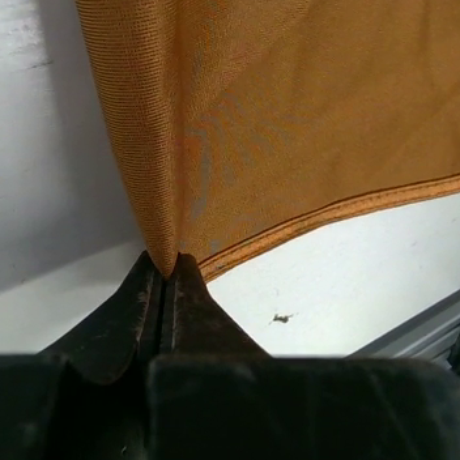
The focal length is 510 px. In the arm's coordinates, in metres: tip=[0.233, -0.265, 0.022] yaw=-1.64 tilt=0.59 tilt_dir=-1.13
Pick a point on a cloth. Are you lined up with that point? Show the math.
Cloth: pixel (318, 54)
Going straight down, the gripper lands at: (147, 234)
Offset right in the picture ≈ 0.058 m
Offset up in the picture ≈ 0.048 m
Picture right, in the arm's axes = (cos(yaw), sin(yaw)) = (cos(-1.64), sin(-1.64)) = (-0.069, -0.998)
Picture up, in the arm's axes = (-sin(yaw), cos(yaw)) = (0.998, -0.069)
Move = offset right · picture right + offset up · picture up = 0.058 · (-0.069, -0.998) + 0.048 · (0.998, -0.069) = (0.044, -0.061) m
New position = tip + move = (0.233, -0.265) + (0.044, -0.061) = (0.277, -0.326) m
Length of the move = √(0.044² + (-0.061)²) = 0.075 m
Lined up (within 0.02 m)? 0.075 ≥ 0.02, so no
